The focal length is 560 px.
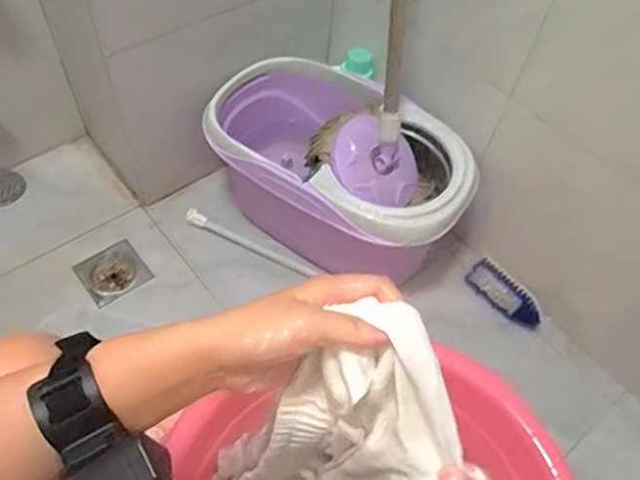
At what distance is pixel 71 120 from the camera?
3.283 feet

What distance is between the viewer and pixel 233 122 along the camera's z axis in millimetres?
965

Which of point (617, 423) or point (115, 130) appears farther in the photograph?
point (115, 130)

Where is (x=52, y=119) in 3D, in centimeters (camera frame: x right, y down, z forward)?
(-46.7, -21.1, 97.9)

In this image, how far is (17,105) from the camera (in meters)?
0.93

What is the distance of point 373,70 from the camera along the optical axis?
0.97 m

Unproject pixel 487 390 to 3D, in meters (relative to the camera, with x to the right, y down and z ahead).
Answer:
(0.203, 0.182, 0.677)

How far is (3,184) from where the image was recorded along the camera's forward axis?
3.291 ft

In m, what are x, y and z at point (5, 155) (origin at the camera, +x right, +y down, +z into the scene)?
(-0.553, -0.149, 0.986)

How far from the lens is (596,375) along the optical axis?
862 millimetres

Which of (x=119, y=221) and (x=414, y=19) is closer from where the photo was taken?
(x=414, y=19)

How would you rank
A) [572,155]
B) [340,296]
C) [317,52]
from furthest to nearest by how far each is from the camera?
[317,52] → [572,155] → [340,296]

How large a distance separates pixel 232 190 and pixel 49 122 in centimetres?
33.7

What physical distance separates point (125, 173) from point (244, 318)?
2.608 feet

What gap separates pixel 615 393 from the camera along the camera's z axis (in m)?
0.85

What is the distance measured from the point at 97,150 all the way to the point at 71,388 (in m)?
0.84

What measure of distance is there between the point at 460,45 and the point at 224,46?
38.0 cm

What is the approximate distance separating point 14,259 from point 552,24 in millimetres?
883

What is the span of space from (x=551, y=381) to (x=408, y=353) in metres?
0.66

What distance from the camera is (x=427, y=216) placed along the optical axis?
30.70 inches

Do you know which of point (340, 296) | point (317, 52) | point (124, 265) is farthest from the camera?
point (317, 52)

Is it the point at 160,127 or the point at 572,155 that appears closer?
the point at 572,155

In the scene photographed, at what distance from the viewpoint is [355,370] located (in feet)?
1.07
